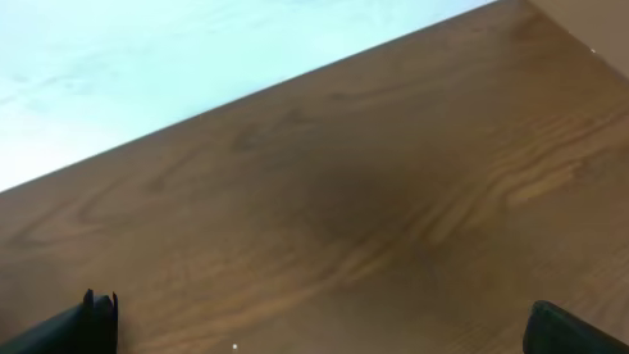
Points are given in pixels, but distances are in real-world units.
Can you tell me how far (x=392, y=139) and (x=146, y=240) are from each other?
0.36m

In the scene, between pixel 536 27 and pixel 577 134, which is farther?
pixel 536 27

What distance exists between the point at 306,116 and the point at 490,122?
0.27 metres

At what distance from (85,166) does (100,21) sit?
232 millimetres

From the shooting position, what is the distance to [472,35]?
0.69 meters

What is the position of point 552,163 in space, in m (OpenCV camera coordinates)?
(0.308, -0.017, 0.530)

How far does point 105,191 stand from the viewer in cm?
60.7

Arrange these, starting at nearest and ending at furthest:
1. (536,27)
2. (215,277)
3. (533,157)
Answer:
(215,277) < (533,157) < (536,27)

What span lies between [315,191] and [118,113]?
0.32 meters

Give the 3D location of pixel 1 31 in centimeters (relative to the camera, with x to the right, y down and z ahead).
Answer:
(-36.5, -17.0, 48.6)

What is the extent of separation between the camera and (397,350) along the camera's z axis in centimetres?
43.2

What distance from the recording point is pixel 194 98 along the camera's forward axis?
0.65 metres

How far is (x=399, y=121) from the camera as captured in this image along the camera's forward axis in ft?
1.98

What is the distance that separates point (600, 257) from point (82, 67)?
67.5 centimetres

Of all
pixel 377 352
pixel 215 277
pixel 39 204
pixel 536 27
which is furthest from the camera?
pixel 536 27

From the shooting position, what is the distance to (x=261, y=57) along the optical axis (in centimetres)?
64.4

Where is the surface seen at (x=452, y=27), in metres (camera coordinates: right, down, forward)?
(0.236, -0.255, 0.706)

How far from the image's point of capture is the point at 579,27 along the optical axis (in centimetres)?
64.6

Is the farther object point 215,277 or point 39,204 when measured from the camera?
point 39,204

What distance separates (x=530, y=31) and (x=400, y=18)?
21.4 centimetres

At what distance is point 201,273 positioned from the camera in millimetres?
513

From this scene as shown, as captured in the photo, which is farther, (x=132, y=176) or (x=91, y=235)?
(x=132, y=176)

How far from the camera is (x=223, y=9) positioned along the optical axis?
567 mm
